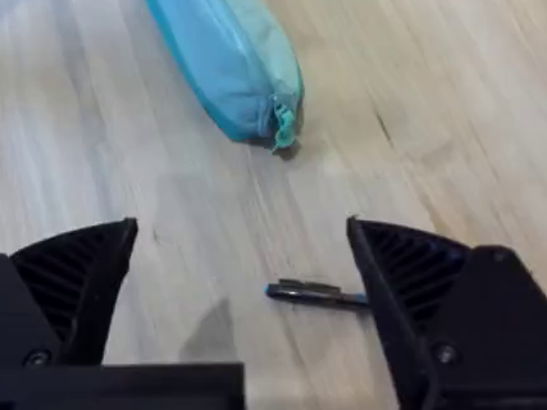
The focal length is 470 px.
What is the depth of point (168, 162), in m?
0.411
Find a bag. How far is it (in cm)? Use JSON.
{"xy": [222, 48], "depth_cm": 34.5}
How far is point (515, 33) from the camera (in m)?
0.404
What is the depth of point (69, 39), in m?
0.462
